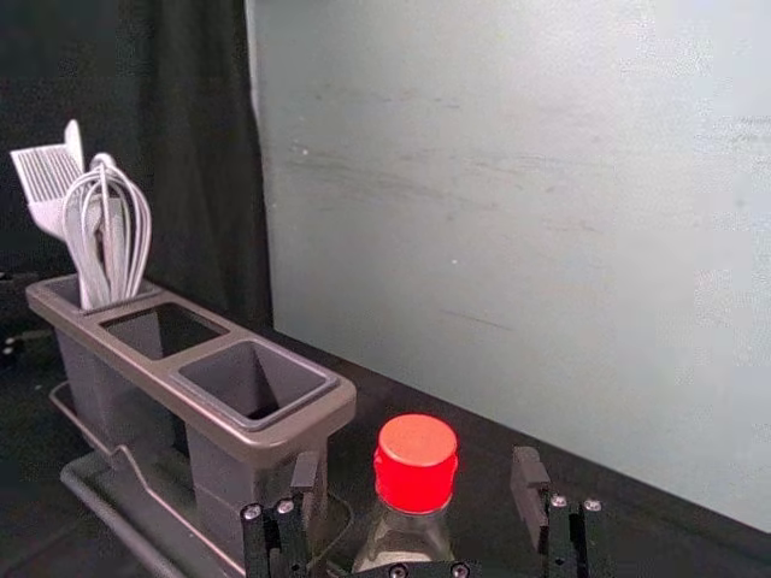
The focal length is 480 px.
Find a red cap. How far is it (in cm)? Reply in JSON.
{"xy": [416, 460], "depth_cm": 17.0}
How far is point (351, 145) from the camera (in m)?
0.821
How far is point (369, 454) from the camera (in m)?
0.432
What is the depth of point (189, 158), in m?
0.875
